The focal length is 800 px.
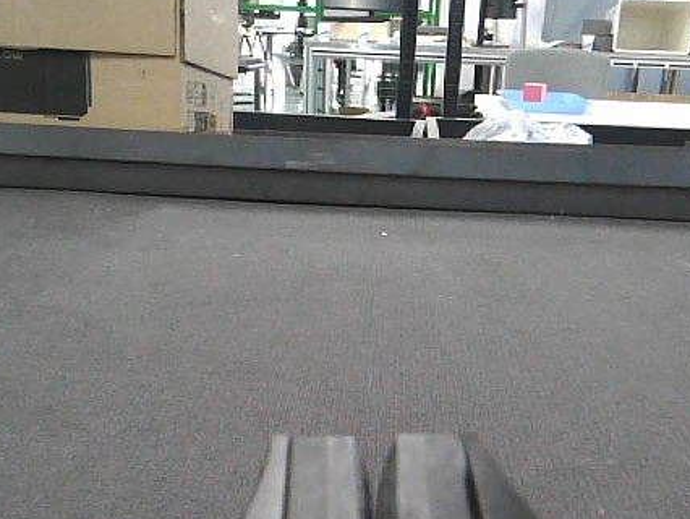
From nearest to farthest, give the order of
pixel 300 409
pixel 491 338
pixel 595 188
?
pixel 300 409 → pixel 491 338 → pixel 595 188

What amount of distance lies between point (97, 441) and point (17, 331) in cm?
17.7

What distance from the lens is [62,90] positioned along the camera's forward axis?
95.5 cm

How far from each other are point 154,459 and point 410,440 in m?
0.34

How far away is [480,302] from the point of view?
0.64 m

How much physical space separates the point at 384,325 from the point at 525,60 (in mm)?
2449

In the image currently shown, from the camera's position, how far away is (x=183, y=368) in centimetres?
52.1

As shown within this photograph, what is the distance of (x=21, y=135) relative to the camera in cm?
95.0

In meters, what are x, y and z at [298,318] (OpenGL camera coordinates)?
(-0.035, -0.045, -0.608)

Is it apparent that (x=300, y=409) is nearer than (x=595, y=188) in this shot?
Yes

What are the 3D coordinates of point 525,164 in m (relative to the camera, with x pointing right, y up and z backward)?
(0.204, 0.107, -0.901)

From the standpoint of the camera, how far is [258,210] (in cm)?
90.4

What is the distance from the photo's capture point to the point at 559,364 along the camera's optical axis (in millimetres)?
536

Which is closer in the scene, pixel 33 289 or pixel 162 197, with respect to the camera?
pixel 33 289

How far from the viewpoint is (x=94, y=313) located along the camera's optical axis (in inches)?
23.88

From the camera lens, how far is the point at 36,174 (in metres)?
0.97

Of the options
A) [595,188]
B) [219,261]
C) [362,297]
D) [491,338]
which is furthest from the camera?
[595,188]

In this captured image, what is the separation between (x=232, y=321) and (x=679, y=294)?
375 mm

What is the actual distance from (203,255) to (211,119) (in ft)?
1.21

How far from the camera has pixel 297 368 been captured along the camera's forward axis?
0.52m

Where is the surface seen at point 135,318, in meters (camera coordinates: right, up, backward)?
(-0.156, -0.044, -0.601)

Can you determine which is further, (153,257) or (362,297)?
(153,257)
